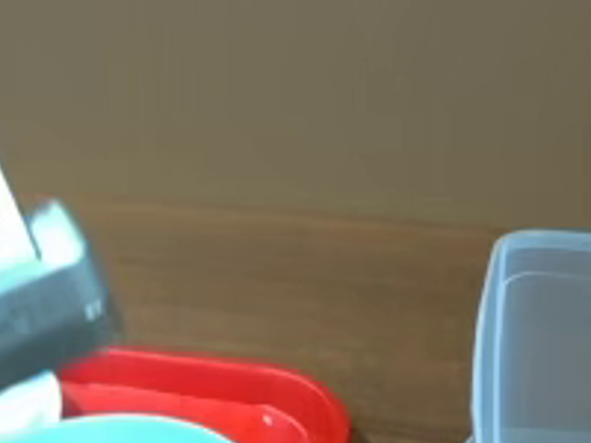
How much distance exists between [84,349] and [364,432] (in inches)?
9.34

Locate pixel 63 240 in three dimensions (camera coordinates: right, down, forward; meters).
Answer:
(-0.050, 0.004, 0.208)

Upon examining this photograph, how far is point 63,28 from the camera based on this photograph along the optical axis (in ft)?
2.057

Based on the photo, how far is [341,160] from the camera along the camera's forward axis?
627 mm

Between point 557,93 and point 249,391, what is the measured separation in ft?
0.912

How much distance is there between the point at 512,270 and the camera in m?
0.358

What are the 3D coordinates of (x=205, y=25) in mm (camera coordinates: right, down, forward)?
(-57, -123, 608)

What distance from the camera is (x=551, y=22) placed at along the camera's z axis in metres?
0.568

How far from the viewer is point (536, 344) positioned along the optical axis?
376 mm

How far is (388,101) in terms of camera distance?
60.6cm

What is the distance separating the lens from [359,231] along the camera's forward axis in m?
0.615

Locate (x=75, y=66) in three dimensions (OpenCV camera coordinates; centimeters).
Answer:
(-14.6, -10.2, 63.6)

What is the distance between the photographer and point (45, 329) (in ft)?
0.681

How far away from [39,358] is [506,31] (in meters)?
0.432

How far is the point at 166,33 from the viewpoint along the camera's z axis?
0.616 metres
